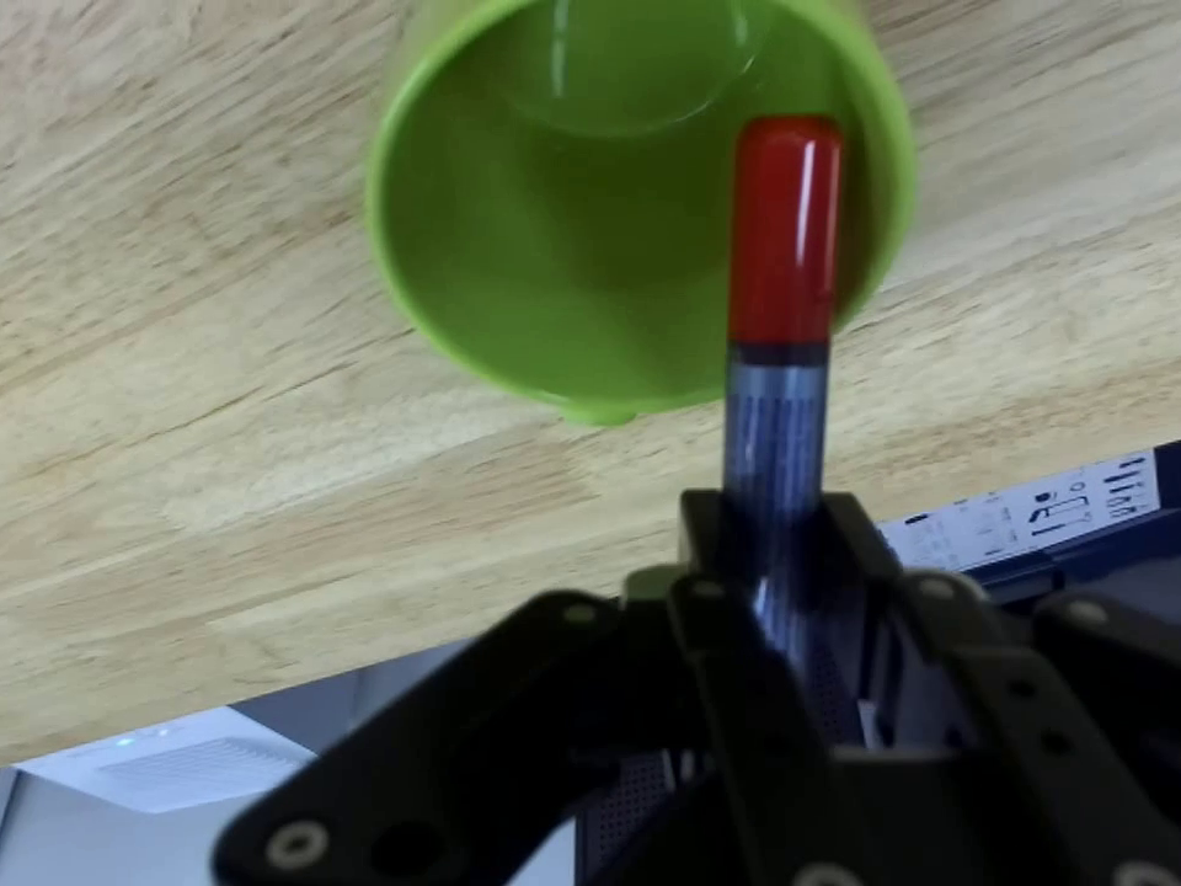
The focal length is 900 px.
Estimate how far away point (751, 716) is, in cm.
9.3
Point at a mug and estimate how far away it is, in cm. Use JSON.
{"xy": [571, 247], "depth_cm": 19.4}
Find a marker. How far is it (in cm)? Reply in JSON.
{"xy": [778, 394], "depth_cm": 15.1}
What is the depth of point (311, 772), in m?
0.09
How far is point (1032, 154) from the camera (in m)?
0.24
